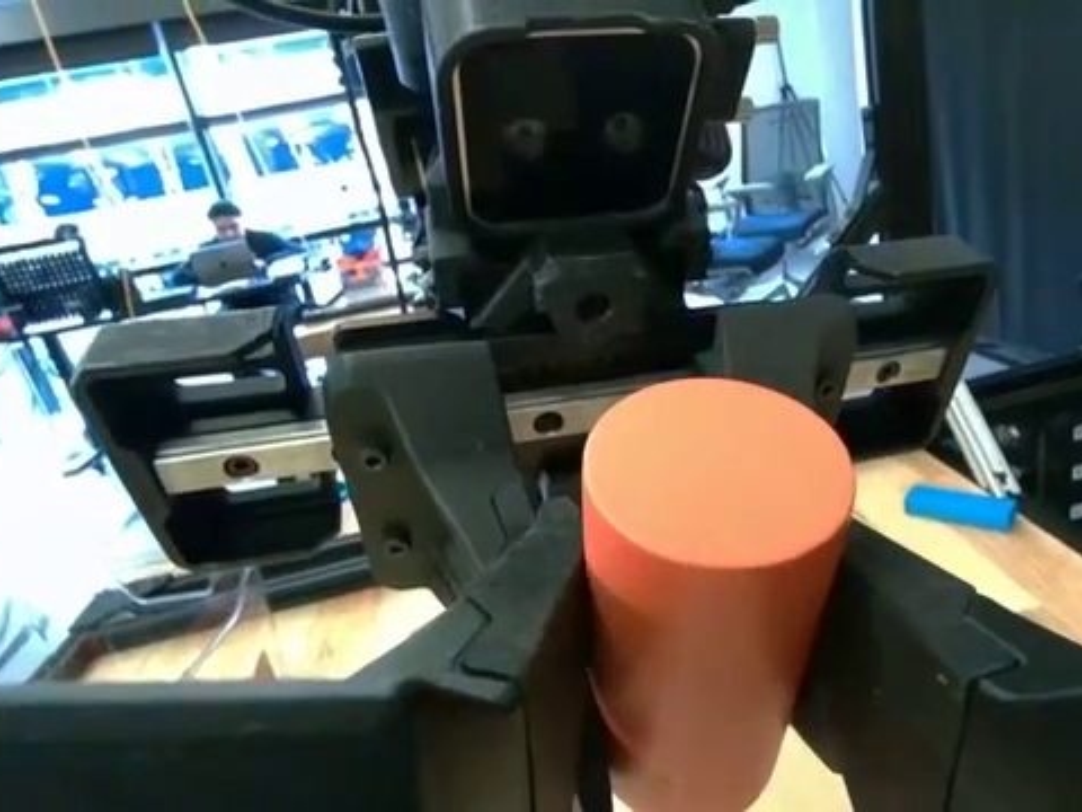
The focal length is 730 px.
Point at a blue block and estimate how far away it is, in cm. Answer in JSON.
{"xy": [983, 510], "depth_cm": 52.1}
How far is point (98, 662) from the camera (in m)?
0.57
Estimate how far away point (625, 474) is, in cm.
7.8
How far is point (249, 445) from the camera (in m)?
0.14
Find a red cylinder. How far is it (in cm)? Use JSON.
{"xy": [717, 477], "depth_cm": 7.7}
